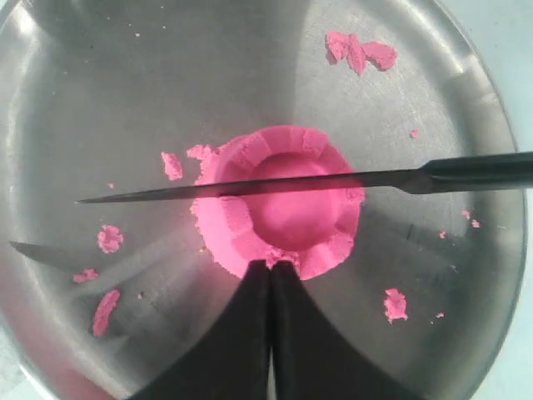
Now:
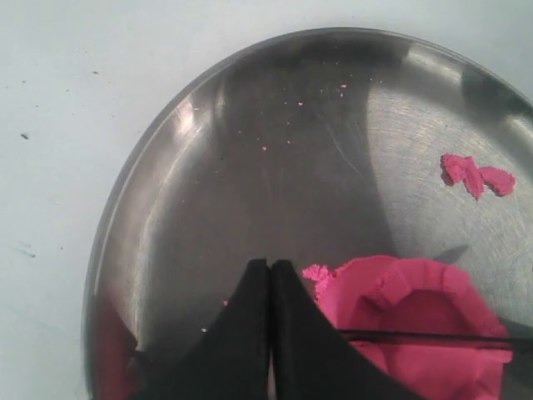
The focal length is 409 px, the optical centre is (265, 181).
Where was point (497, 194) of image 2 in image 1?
[379, 69]
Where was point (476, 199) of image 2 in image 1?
[358, 75]
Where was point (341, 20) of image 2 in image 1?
out of view
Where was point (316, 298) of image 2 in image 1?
[202, 175]
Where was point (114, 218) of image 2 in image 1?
out of view
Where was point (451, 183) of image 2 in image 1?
[334, 61]
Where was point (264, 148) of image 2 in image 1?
[137, 35]
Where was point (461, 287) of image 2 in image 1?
[322, 147]
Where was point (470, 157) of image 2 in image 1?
[353, 34]
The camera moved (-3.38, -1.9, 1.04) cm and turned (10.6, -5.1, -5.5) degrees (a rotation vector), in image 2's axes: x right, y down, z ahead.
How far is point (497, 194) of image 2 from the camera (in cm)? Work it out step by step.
Match in image 1: (379, 69)
Lens distortion: small
Without the rotation = (379, 69) rotated by (-10.6, 5.1, 5.5) degrees = (422, 158)
Disparity in x = 422 - 497 = -75 px
Pixels from centre = 422 - 265 = 157 px
Depth = (focal length * move right - pixels from centre * move ahead) / disparity = (409 * (-3.38) - 157 * 1.04) / (-75) = (-1382.42 - 163.28) / (-75) = -1545.7 / (-75) = 20.6 cm
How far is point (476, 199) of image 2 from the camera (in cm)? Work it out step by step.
Match in image 1: (358, 75)
Lens distortion: small
Without the rotation = (358, 75) rotated by (-10.6, 5.1, 5.5) degrees = (400, 162)
Disparity in x = 400 - 476 = -76 px
Pixels from centre = 400 - 265 = 135 px
Depth = (focal length * move right - pixels from centre * move ahead) / disparity = (409 * (-3.38) - 135 * 1.04) / (-76) = (-1382.42 - 140.4) / (-76) = -1522.82 / (-76) = 20.0 cm
